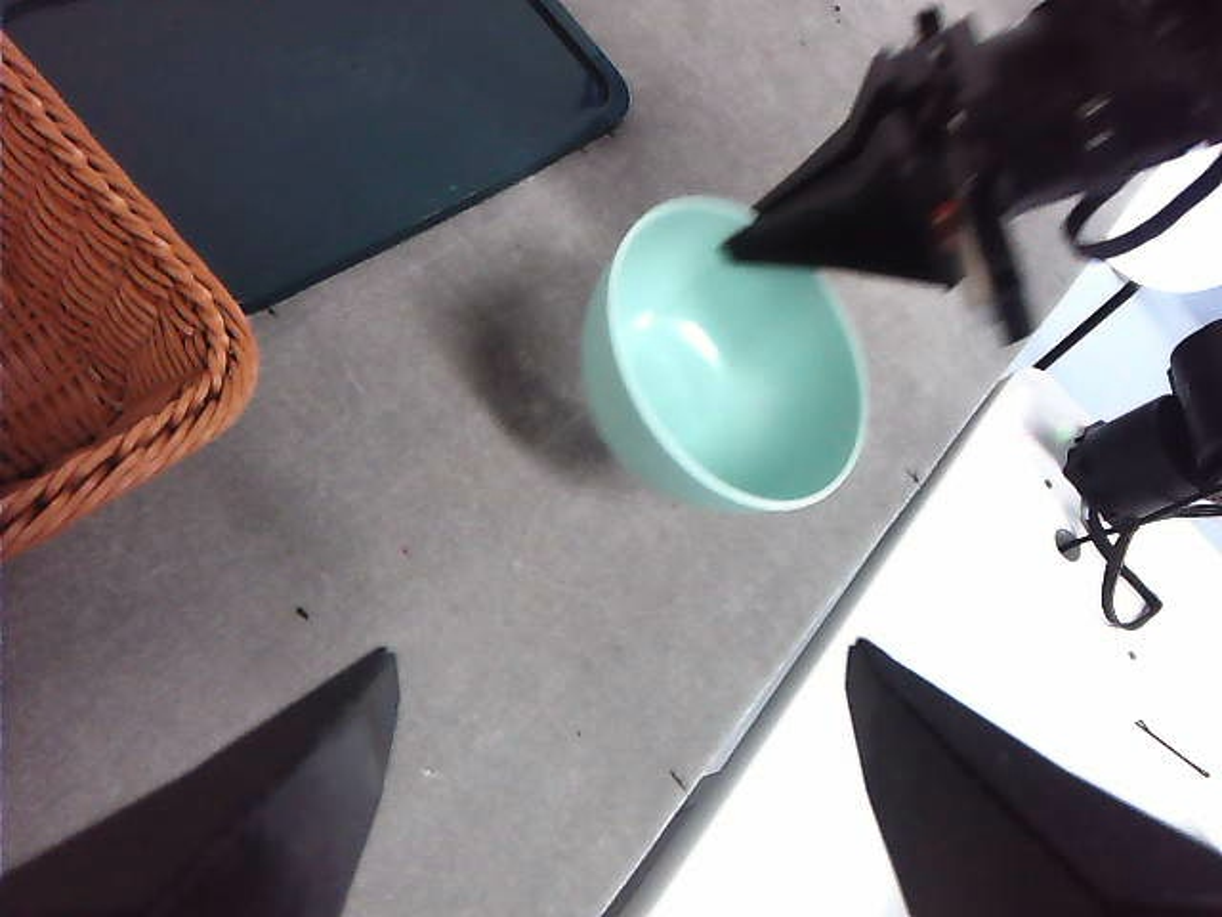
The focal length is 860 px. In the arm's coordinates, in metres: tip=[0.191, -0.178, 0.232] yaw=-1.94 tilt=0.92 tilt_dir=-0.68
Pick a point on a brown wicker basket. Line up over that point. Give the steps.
Brown wicker basket: pixel (128, 354)
Going straight down, the gripper lands at: (395, 825)
Error right in the image ≈ -0.111 m
Error up in the image ≈ 0.137 m
Image right, in the arm's axes = (cos(yaw), sin(yaw)) = (cos(-1.94), sin(-1.94)) = (-0.361, -0.933)
Image up, in the arm's axes = (-sin(yaw), cos(yaw)) = (0.933, -0.361)
Move = error right * image right + error up * image up = -0.111 * (-0.361, -0.933) + 0.137 * (0.933, -0.361) = (0.168, 0.054) m
New position = tip + move = (0.191, -0.178) + (0.168, 0.054) = (0.359, -0.124) m
Distance to move = sqrt(0.168^2 + 0.054^2) = 0.176 m
Lined up before the move (within 0.02 m)? 0.176 >= 0.02, so no
